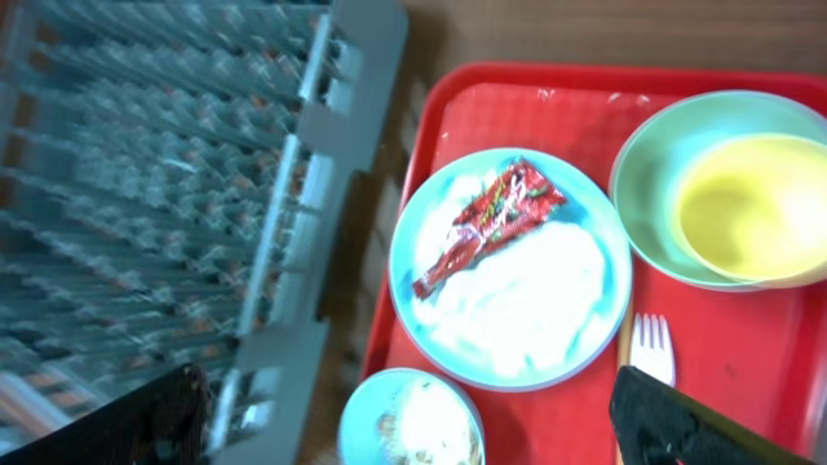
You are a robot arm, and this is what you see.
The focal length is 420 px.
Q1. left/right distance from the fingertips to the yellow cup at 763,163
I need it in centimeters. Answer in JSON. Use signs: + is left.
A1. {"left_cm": -18.0}

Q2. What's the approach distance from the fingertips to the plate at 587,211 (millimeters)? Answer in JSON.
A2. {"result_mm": 208}

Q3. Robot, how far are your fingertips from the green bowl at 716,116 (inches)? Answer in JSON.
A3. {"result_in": 11.0}

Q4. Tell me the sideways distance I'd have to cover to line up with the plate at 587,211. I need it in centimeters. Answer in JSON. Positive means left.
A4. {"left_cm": -12.6}

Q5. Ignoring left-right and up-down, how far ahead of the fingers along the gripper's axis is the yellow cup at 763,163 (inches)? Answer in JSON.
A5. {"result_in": 5.4}

